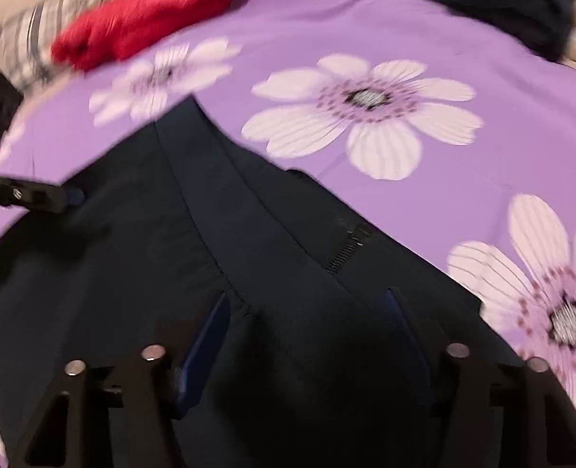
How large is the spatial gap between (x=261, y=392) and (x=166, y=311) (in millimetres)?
76

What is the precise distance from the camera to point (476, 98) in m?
0.275

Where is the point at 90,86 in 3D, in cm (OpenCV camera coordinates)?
(-42.0, -29.6, 45.0)

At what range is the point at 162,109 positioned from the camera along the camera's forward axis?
1.121 feet

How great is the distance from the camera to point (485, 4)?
242 mm

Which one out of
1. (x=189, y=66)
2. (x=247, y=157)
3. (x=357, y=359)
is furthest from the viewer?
(x=189, y=66)

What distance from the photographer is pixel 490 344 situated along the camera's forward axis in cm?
13.0

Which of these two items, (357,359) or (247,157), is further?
(247,157)

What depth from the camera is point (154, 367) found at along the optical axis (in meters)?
0.068

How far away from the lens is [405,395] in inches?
4.97

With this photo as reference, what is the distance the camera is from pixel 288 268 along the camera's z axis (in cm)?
17.1

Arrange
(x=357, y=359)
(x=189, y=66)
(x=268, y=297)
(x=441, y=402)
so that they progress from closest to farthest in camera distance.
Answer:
(x=441, y=402), (x=357, y=359), (x=268, y=297), (x=189, y=66)

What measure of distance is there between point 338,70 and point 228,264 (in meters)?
0.293

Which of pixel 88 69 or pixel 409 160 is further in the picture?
pixel 88 69

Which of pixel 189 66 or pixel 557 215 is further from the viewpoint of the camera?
pixel 189 66

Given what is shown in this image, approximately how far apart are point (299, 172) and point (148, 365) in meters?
0.180

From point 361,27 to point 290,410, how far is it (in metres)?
0.507

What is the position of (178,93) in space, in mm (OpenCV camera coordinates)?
(-158, -193, 357)

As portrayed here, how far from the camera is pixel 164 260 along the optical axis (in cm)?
18.7

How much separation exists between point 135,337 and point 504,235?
0.912 ft

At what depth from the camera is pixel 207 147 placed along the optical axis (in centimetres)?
24.4

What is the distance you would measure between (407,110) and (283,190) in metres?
0.177

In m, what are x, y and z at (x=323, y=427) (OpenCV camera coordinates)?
(0.016, 0.100, 0.126)
